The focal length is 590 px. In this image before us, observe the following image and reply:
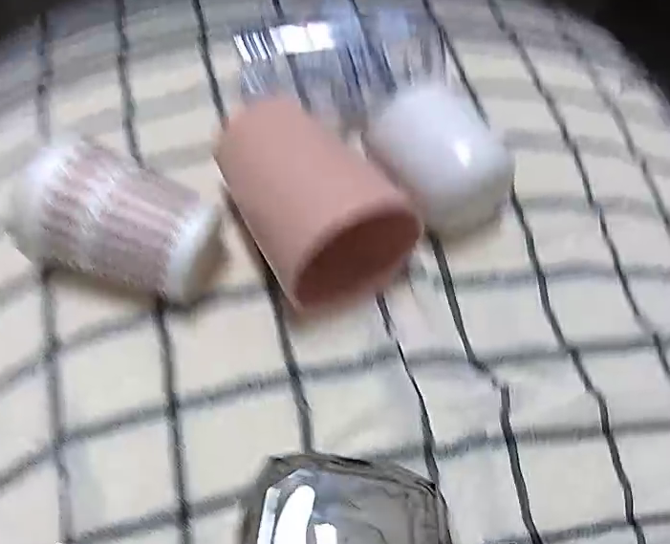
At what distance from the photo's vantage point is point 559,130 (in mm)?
394

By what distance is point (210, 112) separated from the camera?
0.373 m

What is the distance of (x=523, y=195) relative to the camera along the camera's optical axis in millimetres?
358

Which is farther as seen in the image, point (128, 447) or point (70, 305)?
point (70, 305)

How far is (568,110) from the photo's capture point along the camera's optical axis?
0.407m

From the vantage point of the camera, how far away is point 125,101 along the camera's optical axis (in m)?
0.376

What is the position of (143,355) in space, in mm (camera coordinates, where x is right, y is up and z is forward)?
(-95, -40, 280)

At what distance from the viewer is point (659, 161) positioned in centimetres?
39.5

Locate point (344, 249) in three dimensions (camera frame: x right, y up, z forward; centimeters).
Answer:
(0.5, 1.2, 30.2)

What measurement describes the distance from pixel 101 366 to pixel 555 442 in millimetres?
233

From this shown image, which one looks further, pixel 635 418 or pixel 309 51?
pixel 309 51

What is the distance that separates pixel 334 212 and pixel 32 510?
0.639 feet

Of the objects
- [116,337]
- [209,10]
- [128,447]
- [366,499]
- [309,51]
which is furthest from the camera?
[209,10]

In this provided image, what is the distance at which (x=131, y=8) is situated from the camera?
17.30 inches

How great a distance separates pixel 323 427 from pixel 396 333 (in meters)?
0.063

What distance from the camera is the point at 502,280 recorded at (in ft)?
1.060

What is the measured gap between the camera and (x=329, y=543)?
0.152m

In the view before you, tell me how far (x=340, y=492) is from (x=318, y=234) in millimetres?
116

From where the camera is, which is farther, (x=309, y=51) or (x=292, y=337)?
(x=309, y=51)

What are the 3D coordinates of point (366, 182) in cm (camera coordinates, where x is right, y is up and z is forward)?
(1.4, 4.0, 26.1)

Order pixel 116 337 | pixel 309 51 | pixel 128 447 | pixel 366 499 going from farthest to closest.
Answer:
pixel 309 51
pixel 116 337
pixel 128 447
pixel 366 499

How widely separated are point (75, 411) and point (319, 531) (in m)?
0.163

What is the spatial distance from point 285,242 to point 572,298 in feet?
0.568
